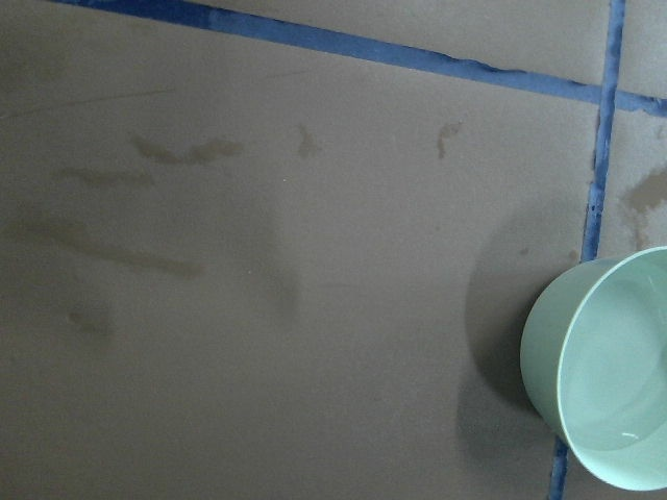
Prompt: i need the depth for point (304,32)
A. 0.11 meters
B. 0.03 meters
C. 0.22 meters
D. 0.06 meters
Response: C

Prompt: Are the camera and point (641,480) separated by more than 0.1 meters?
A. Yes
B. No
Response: A

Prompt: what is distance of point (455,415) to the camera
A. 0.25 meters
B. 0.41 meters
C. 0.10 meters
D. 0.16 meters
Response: A

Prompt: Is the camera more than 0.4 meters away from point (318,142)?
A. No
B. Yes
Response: A

